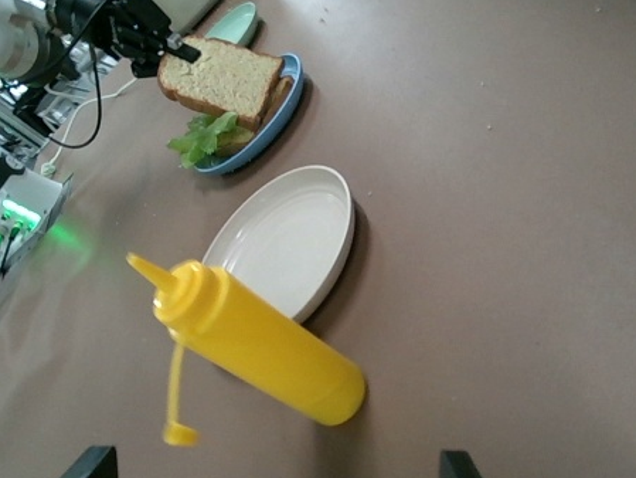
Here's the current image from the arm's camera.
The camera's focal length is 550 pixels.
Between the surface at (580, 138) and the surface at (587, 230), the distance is 8 centimetres.
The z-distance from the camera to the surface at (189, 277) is 29 centimetres.
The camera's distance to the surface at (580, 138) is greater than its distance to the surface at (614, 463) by 13 centimetres.
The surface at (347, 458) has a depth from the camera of 34 centimetres.
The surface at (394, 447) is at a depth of 32 centimetres.
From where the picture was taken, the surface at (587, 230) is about 32 centimetres away.
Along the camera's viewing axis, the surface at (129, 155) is 107 centimetres out.
